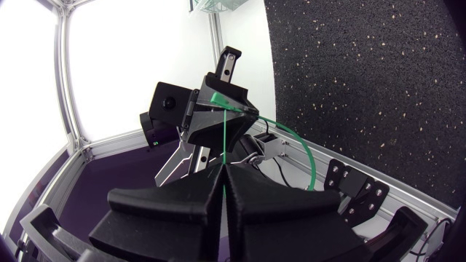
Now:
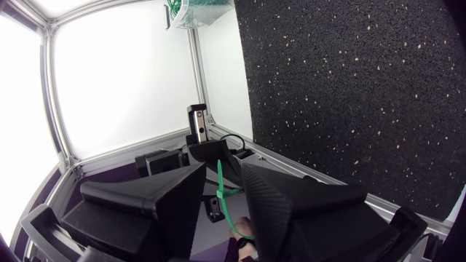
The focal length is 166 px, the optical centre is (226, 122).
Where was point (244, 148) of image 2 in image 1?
[267, 132]
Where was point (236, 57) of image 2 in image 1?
[261, 40]
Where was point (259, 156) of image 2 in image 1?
[283, 140]
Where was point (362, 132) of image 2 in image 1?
[388, 114]
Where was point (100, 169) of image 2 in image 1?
[112, 151]
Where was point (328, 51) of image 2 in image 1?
[357, 35]
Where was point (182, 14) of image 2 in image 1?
out of view
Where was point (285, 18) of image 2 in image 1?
[315, 4]
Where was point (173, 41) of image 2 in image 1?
[194, 26]
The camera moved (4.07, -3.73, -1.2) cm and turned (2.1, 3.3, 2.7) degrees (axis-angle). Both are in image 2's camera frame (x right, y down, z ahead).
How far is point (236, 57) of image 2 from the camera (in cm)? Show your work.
Match in image 1: (261, 40)
Lens distortion: too large to triangulate
Depth by eye ≈ 49.6 cm
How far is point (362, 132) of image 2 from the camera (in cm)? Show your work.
Match in image 1: (388, 114)
Lens distortion: too large to triangulate
Depth by eye ≈ 21.2 cm
